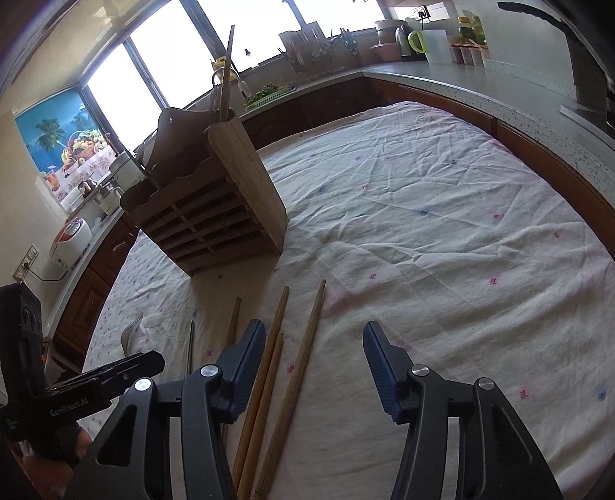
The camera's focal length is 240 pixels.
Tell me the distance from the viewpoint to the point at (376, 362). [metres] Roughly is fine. The depth is 0.09 metres.
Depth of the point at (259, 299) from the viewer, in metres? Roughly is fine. 0.20 metres from the camera.
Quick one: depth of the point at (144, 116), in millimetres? Roughly 1418 millimetres from the viewpoint.
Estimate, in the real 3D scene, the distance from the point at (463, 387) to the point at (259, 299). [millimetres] 172 millimetres
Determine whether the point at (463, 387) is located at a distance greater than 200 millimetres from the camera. No.
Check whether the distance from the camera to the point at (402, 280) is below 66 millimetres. No.
